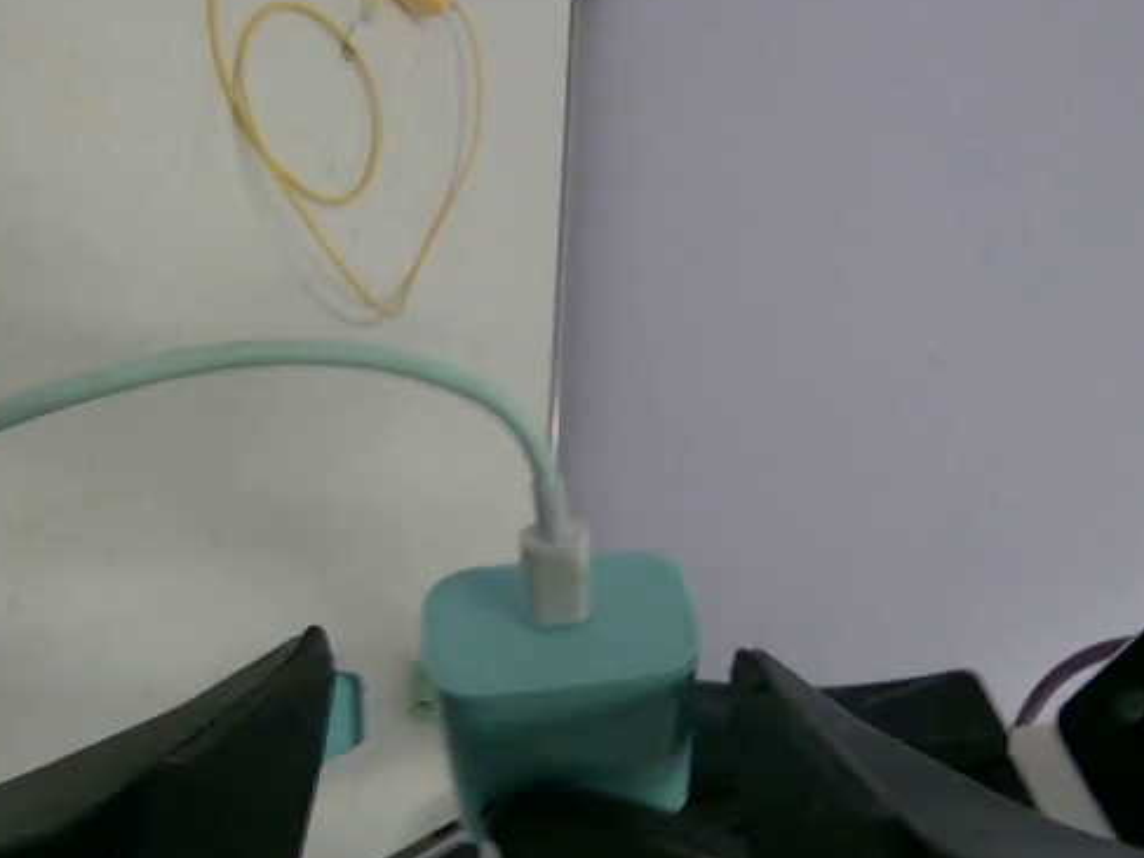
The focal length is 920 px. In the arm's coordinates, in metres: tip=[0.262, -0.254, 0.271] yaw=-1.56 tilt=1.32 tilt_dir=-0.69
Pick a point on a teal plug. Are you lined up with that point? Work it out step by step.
Teal plug: at (579, 706)
Going straight down, the gripper lands at: (530, 663)
Error right in the picture ≈ -0.006 m (measured parallel to the ground, though from here the point appears right of the landing spot)
Error up in the picture ≈ -0.005 m
Picture right, in the arm's axes = (cos(yaw), sin(yaw)) = (cos(-1.56), sin(-1.56)) = (0.011, -1.000)
Picture up, in the arm's axes = (-sin(yaw), cos(yaw)) = (1.000, 0.011)
Move = error right × picture right + error up × picture up = -0.006 × (0.011, -1.000) + (-0.005) × (1.000, 0.011) = (-0.005, 0.006) m
Goal = tip + move = (0.262, -0.254) + (-0.005, 0.006) = (0.257, -0.248) m
Distance to move = √((-0.005)² + 0.006²) = 0.008 m
Lined up (within 0.02 m)? 0.008 < 0.02, so yes
